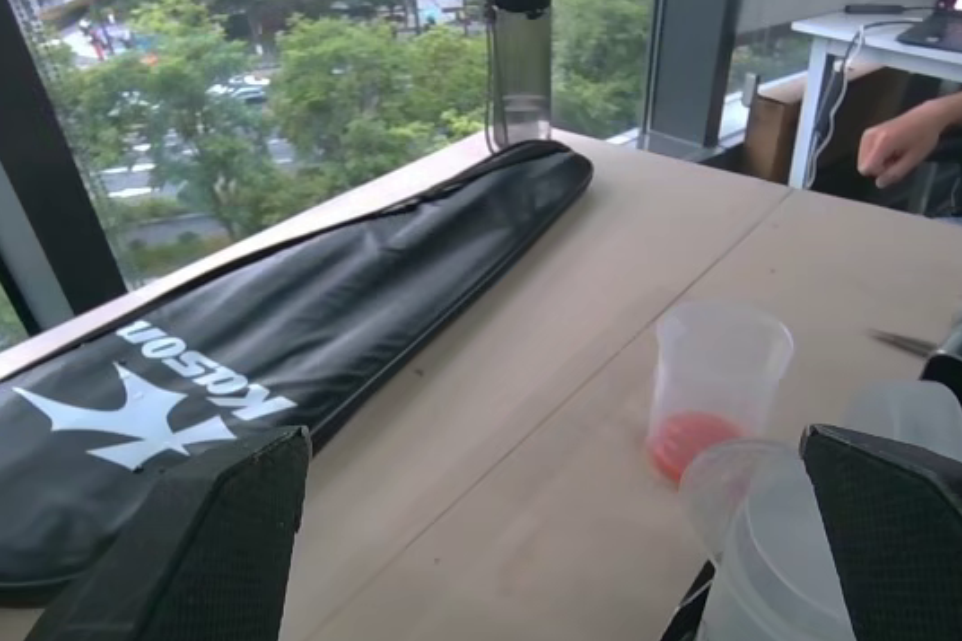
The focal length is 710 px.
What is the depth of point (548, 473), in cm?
42.2
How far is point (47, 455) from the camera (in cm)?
39.3
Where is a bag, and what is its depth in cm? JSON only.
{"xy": [289, 334], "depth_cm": 47.6}
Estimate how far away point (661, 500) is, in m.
0.403
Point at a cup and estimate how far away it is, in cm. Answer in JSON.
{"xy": [725, 385], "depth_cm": 38.6}
